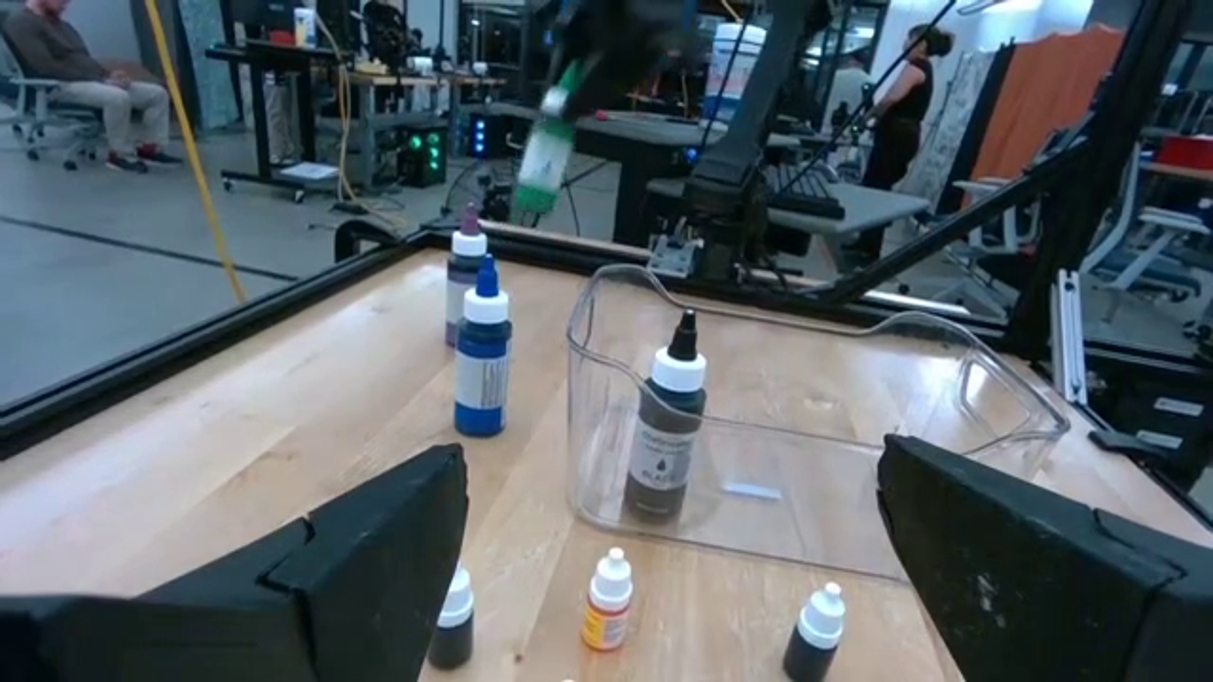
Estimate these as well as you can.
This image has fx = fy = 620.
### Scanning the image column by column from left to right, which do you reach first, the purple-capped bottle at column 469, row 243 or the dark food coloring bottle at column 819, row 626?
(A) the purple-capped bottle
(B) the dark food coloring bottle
A

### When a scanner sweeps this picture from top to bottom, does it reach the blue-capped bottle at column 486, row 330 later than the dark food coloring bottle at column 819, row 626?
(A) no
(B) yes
A

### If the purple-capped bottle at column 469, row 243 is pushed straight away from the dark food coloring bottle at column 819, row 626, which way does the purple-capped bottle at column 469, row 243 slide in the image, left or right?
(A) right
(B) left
B

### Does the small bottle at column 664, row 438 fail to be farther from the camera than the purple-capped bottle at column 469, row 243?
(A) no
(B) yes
B

